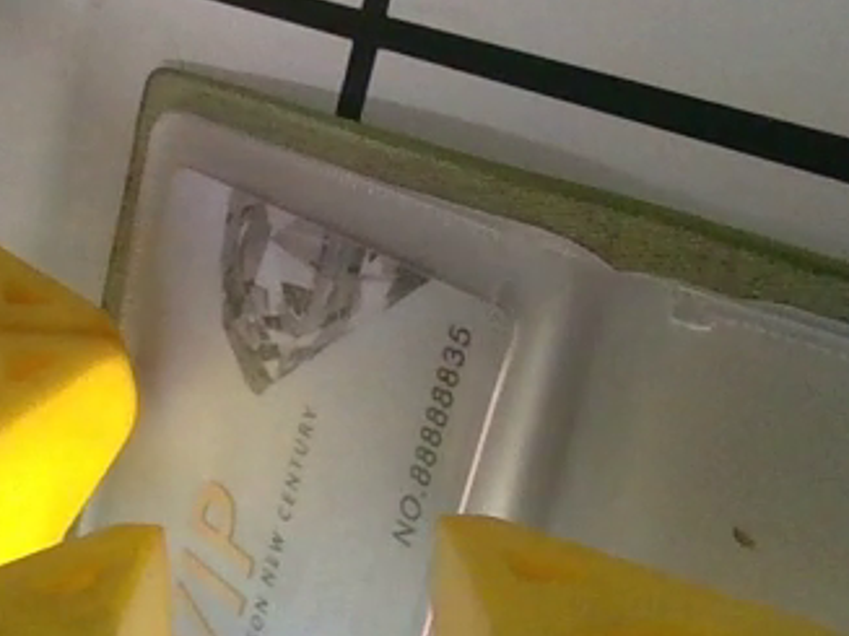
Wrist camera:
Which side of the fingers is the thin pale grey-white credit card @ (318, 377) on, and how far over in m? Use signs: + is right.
0.003
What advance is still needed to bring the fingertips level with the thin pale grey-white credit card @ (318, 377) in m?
0.030
